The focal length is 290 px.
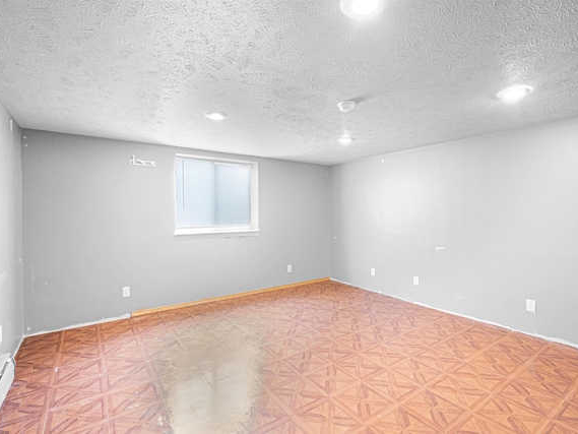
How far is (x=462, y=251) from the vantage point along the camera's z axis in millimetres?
3418

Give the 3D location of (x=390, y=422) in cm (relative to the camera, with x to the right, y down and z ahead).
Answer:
(58, 118, 168)

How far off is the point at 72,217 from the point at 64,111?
1247 millimetres

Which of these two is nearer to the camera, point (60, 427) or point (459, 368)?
point (60, 427)

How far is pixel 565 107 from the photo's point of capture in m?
2.32

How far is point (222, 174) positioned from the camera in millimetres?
4415

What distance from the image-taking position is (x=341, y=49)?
5.02 ft

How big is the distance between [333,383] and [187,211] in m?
2.92

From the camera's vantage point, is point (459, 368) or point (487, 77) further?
point (459, 368)

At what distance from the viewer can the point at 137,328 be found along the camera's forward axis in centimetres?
316

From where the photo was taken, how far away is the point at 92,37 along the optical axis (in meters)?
1.44

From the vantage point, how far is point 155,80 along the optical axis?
1.92 metres

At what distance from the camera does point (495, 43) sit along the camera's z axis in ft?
4.75

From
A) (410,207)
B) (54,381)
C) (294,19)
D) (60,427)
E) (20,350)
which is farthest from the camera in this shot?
(410,207)

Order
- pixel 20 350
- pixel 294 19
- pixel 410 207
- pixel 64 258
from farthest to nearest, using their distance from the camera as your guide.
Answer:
pixel 410 207 > pixel 64 258 > pixel 20 350 > pixel 294 19

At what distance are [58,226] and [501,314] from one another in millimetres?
4792

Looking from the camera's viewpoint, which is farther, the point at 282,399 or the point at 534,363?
the point at 534,363

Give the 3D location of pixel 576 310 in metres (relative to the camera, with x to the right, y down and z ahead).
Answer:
(2.58, 0.84, 2.58)

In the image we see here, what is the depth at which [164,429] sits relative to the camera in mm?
1671

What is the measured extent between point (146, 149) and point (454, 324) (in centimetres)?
410

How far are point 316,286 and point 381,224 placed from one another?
4.85 ft

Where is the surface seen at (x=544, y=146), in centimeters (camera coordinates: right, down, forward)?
(245, -67, 275)

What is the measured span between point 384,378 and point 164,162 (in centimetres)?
338
